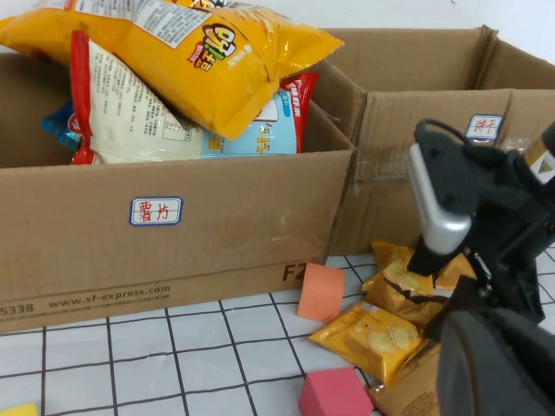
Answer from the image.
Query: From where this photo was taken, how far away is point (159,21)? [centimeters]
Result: 40.5 cm or so.
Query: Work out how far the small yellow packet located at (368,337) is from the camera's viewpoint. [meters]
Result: The depth is 0.453 m.
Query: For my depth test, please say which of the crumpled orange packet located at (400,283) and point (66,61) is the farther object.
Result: That would be the crumpled orange packet located at (400,283).
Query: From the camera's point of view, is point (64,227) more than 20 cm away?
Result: yes
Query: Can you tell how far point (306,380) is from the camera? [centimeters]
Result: 40.7 cm, roughly.
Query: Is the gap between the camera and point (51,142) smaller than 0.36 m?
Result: no
